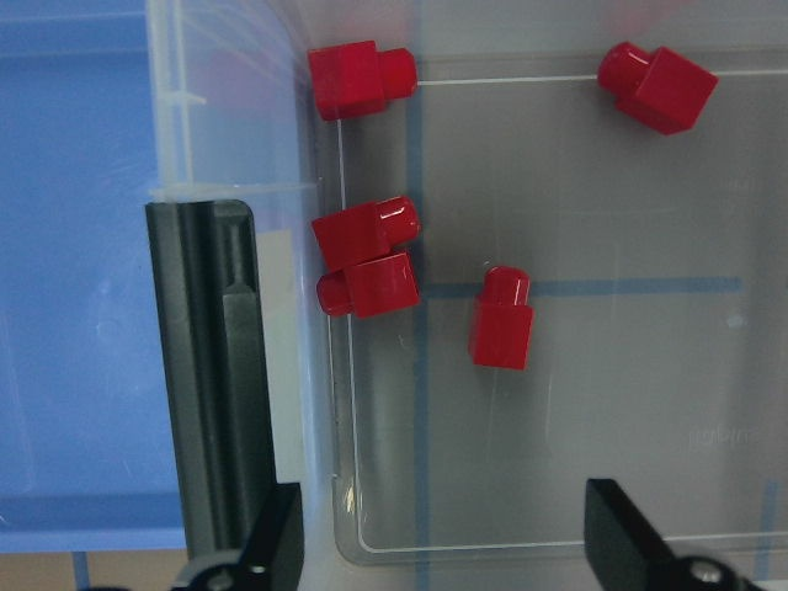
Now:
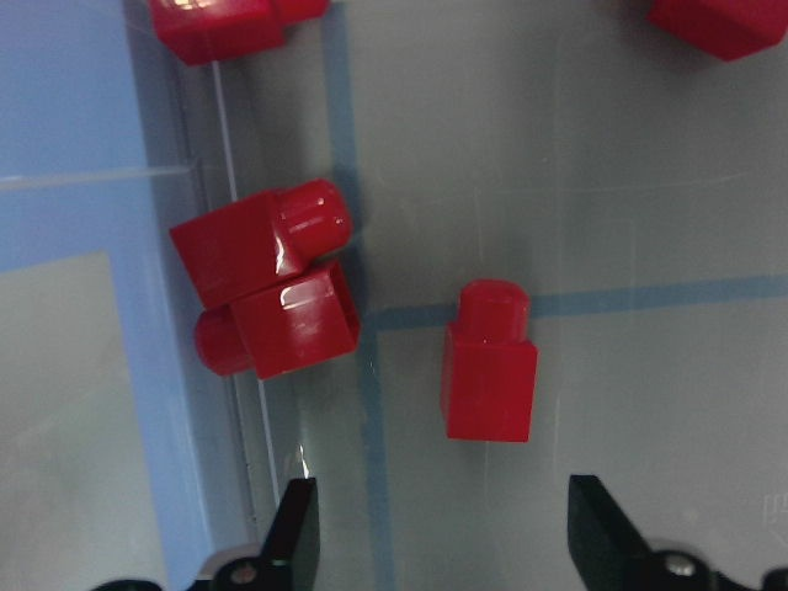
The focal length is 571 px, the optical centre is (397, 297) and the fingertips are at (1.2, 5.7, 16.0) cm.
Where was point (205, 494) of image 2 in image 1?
[313, 399]
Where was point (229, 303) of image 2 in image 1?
[343, 269]
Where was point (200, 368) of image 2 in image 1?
[318, 311]
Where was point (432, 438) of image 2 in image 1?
[460, 371]
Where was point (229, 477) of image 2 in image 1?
[324, 390]
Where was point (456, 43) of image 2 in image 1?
[491, 114]
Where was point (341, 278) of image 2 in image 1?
[411, 260]
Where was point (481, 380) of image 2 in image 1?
[496, 327]
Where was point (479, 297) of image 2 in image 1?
[498, 275]
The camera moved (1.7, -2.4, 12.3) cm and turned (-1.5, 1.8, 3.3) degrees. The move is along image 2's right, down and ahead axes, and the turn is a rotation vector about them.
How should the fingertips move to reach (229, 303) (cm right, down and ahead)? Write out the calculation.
In image 1: (343, 269)
Lens distortion: small
With the camera's turn undone = (343, 269) rotated by (1.5, -1.8, -3.3) degrees = (323, 258)
Parallax in x = 323 − 229 = 94 px
Pixels from centre = 323 − 397 = -74 px
Depth = (focal length × move right − pixels from centre × move ahead) ÷ parallax = (571 × 1.7 − (-74) × 12.3) ÷ 94 = (970.7 − (-910.2)) ÷ 94 = 1880.9 ÷ 94 = 20.0 cm
Right of the camera = (x − centre x) × depth ÷ focal length = (229 − 397) × 20.0 ÷ 571 = -5.9 cm
Down from the camera = (y − centre y) × depth ÷ focal length = (303 − 297) × 20.0 ÷ 571 = 0.2 cm
Offset = (right, down, depth) − fingertips = (-5.9, 0.2, 20.0) − (1.2, 5.7, 16.0) = (-7.1, -5.5, 4.0) cm
Between the fingers? no
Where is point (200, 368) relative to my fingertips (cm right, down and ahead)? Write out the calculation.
In image 1: (318, 311)
Lens distortion: small
With the camera's turn undone = (318, 311) rotated by (1.5, -1.8, -3.3) degrees = (300, 301)
Parallax in x = 300 − 200 = 100 px
Pixels from centre = 300 − 397 = -97 px
Depth = (focal length × move right − pixels from centre × move ahead) ÷ parallax = (571 × 1.7 − (-97) × 12.3) ÷ 100 = (970.7 − (-1193.1)) ÷ 100 = 2163.8 ÷ 100 = 21.6 cm
Right of the camera = (x − centre x) × depth ÷ focal length = (200 − 397) × 21.6 ÷ 571 = -7.5 cm
Down from the camera = (y − centre y) × depth ÷ focal length = (368 − 297) × 21.6 ÷ 571 = 2.7 cm
Offset = (right, down, depth) − fingertips = (-7.5, 2.7, 21.6) − (1.2, 5.7, 16.0) = (-8.7, -3.0, 5.6) cm
Between the fingers? no
